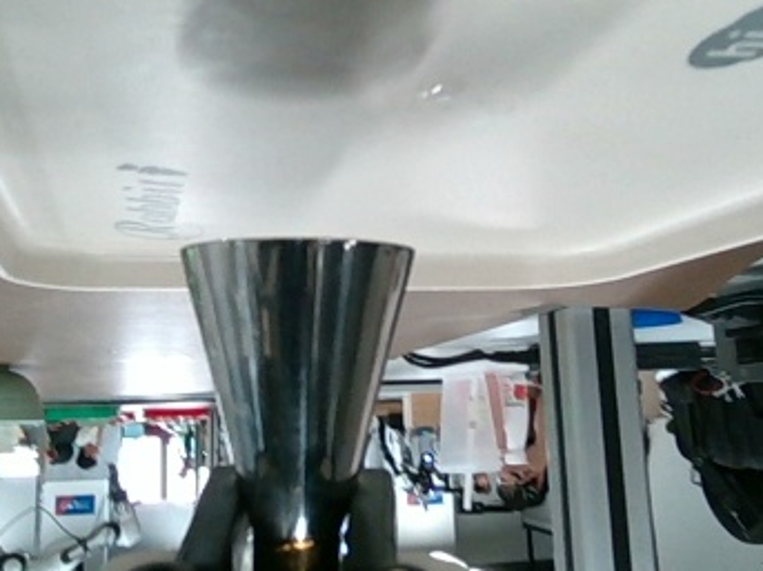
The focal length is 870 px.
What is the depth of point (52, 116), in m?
0.168
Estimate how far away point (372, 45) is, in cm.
14.2
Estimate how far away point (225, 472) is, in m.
0.156
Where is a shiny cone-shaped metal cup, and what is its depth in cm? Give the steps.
Pixel: (296, 316)
Opposite edges: (298, 241), (298, 541)
Span in pixels = 541 - 241 = 300 px
Real span ≈ 4.7 cm
Distance from the camera = focal length × real span / span in pixels = 870 × 4.7 / 300 = 13.6 cm
